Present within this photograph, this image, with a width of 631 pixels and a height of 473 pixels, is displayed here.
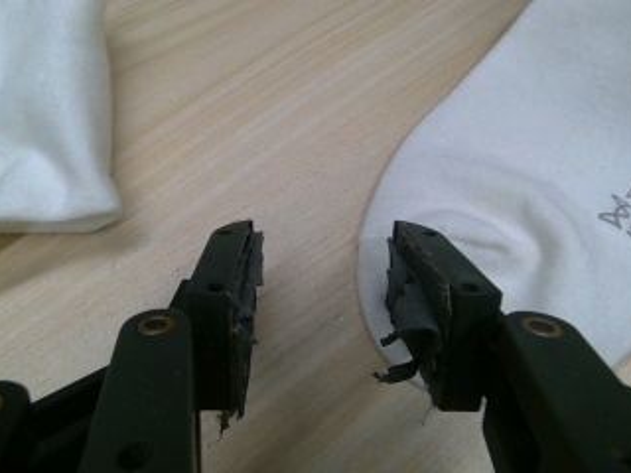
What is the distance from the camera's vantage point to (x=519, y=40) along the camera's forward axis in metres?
0.159

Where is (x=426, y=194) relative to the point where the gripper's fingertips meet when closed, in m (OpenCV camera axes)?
(0.030, -0.020, 0.012)

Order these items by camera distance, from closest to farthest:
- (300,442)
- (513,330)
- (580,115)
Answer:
(513,330)
(300,442)
(580,115)

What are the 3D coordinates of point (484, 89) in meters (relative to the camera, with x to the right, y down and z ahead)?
(0.056, -0.049, 0.147)

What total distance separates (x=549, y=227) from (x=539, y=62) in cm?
6.8

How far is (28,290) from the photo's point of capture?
4.27 inches

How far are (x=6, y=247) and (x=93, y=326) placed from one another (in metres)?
0.036

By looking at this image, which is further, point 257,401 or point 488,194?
point 488,194

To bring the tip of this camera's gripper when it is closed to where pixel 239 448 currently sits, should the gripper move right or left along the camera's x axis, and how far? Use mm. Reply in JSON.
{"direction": "left", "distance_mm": 20}

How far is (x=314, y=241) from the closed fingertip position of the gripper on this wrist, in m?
0.009

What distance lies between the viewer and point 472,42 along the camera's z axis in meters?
0.158

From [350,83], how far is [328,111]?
0.015m

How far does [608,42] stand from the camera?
0.161 meters

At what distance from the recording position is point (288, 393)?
0.335 feet

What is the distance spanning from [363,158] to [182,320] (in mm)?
84

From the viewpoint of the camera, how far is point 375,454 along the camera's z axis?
98 mm

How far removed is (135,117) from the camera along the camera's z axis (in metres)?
0.135

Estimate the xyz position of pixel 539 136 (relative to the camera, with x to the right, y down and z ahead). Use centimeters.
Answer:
(7.0, -3.1, 13.8)

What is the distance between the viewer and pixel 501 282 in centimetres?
11.3

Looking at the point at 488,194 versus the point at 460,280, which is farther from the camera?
the point at 488,194

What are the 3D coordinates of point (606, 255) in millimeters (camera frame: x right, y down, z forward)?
(78, 5, 120)

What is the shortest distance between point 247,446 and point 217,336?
4.3 centimetres

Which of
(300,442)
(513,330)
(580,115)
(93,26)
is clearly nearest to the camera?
(513,330)

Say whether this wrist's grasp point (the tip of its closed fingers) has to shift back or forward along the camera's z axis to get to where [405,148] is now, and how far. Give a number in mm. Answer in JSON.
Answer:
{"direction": "forward", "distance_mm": 21}

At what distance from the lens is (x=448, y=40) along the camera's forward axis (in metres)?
0.157

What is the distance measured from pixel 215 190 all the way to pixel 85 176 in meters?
0.035

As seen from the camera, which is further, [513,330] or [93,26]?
[93,26]
